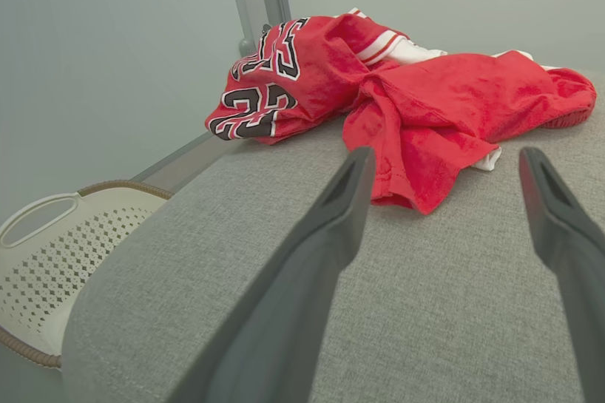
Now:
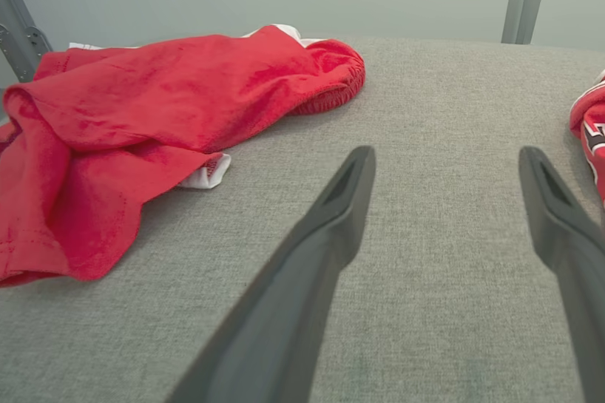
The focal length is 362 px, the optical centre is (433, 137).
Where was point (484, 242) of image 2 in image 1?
out of view
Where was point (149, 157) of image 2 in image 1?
[449, 138]
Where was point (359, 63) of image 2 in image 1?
[593, 92]
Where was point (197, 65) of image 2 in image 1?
[474, 75]
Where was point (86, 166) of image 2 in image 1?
[411, 136]
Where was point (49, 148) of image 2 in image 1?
[395, 118]
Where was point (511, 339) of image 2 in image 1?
out of view
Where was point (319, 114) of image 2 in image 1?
[558, 129]
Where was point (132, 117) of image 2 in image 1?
[440, 107]
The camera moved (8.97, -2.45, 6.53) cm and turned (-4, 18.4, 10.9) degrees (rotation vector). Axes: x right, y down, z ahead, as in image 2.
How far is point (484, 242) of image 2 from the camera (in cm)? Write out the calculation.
Match in image 1: out of view, so can't triangulate
Estimated depth ≈ 20.4 cm
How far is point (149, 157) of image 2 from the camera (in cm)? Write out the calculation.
Match in image 1: (449, 138)
Lens distortion: too large to triangulate
Estimated depth ≈ 20.9 cm
